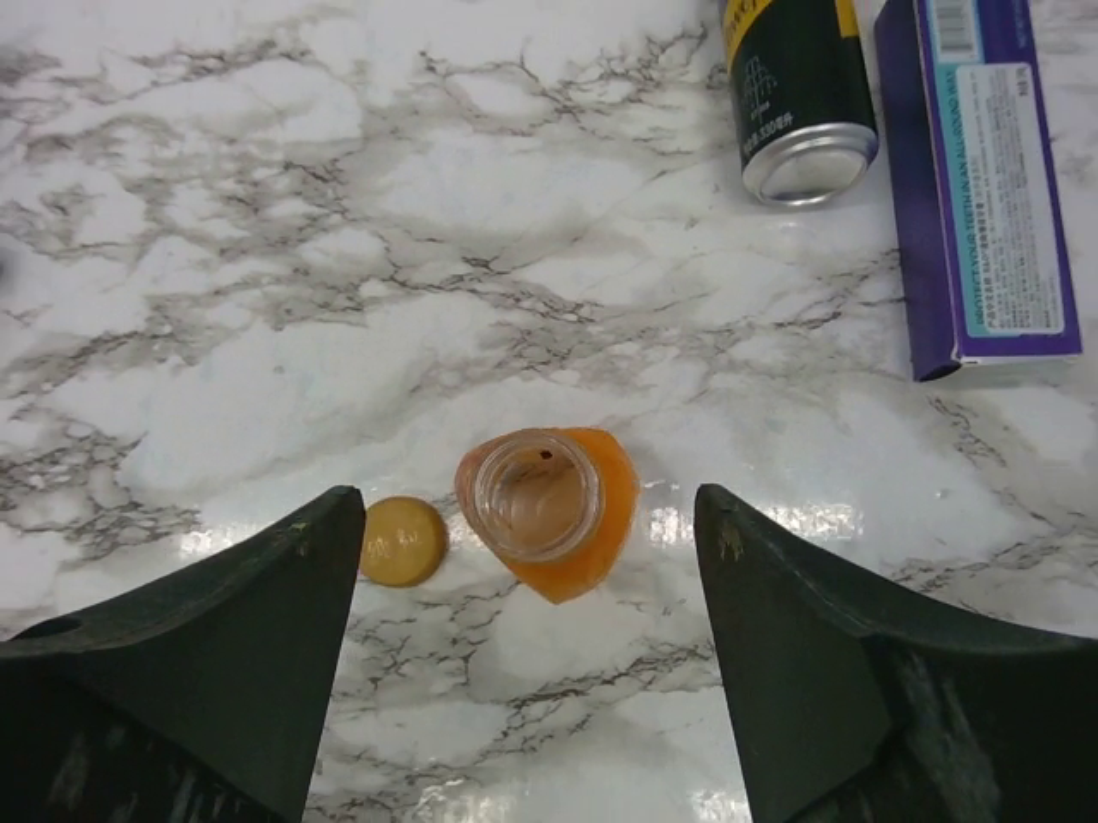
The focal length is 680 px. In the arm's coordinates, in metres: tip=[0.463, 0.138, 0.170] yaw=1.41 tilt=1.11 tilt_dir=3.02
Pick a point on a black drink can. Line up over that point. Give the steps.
Black drink can: pixel (793, 88)
Spot straight below the gripper: (546, 521)
Error right in the picture: about 0.100 m
Error up in the picture: about 0.178 m
Picture right, in the arm's axes = (cos(yaw), sin(yaw)) = (cos(1.41), sin(1.41)) = (0.160, 0.987)
Picture up, in the arm's axes = (-sin(yaw), cos(yaw)) = (-0.987, 0.160)
Move = error right * picture right + error up * picture up = 0.100 * (0.160, 0.987) + 0.178 * (-0.987, 0.160) = (-0.160, 0.127) m
Goal = tip + move = (0.463, 0.138) + (-0.160, 0.127) = (0.303, 0.265) m
Distance to move = sqrt((-0.160)^2 + 0.127^2) = 0.204 m
Lined up before the move (within 0.02 m)? 0.204 >= 0.02, so no
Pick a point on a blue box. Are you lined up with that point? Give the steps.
Blue box: pixel (978, 172)
Spot straight below the gripper: (546, 521)
Error right in the picture: about 0.175 m
Error up in the picture: about 0.144 m
Picture right, in the arm's axes = (cos(yaw), sin(yaw)) = (cos(1.41), sin(1.41)) = (0.160, 0.987)
Picture up, in the arm's axes = (-sin(yaw), cos(yaw)) = (-0.987, 0.160)
Move = error right * picture right + error up * picture up = 0.175 * (0.160, 0.987) + 0.144 * (-0.987, 0.160) = (-0.114, 0.196) m
Goal = tip + move = (0.463, 0.138) + (-0.114, 0.196) = (0.349, 0.334) m
Distance to move = sqrt((-0.114)^2 + 0.196^2) = 0.227 m
Lined up (within 0.02 m)? 0.227 >= 0.02, so no
